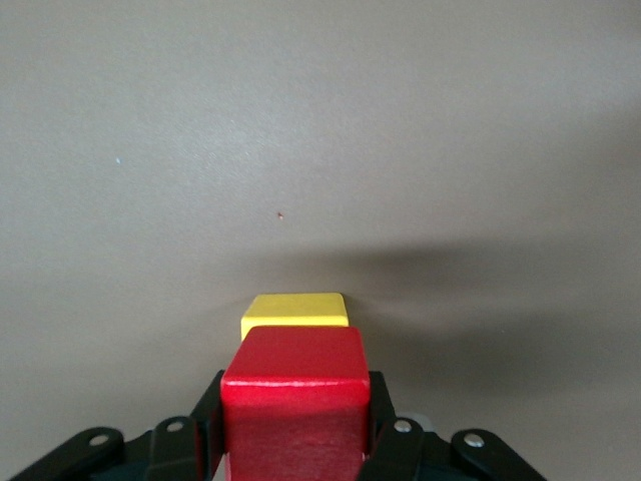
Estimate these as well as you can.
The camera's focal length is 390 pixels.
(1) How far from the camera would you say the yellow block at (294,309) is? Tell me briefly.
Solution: Roughly 19.1 centimetres from the viewpoint.
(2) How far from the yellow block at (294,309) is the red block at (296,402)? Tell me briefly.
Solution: 6.6 centimetres or so.
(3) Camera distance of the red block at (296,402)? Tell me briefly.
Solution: Roughly 12.9 centimetres from the viewpoint.
